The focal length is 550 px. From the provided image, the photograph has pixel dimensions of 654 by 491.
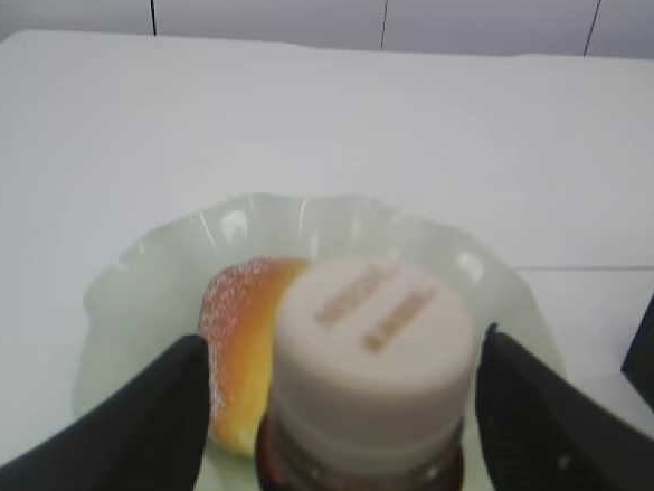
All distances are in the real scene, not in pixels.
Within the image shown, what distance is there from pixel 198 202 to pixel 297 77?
0.400 metres

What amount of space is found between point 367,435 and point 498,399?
31mm

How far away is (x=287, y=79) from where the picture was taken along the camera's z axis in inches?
30.95

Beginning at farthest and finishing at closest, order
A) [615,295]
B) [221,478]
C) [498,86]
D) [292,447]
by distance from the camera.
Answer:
[498,86] → [615,295] → [221,478] → [292,447]

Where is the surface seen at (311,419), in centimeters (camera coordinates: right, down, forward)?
(-0.3, 2.9, 9.4)

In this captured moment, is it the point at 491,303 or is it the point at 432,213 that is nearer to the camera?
the point at 491,303

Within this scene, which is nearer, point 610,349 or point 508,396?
point 508,396

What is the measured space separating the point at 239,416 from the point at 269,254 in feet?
0.439

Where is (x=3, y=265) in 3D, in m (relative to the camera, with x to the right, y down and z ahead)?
(-0.218, 0.013, 0.379)

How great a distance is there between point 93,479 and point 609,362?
0.328m

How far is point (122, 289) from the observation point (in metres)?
0.278

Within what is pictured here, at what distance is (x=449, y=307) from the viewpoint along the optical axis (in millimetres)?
94

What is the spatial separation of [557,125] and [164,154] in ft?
1.550

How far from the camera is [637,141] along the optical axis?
0.649m

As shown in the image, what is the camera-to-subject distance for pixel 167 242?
1.023ft

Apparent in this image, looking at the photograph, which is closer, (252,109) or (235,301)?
(235,301)

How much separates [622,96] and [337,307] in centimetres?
86.1

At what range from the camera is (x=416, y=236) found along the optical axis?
34.7 centimetres

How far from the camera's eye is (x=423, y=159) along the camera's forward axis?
573 millimetres

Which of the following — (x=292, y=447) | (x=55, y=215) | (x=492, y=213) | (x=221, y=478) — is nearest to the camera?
(x=292, y=447)

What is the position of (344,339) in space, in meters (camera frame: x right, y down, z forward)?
(0.003, 0.015, 0.090)

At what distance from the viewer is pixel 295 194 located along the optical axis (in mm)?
490

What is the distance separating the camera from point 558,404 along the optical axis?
0.291 feet
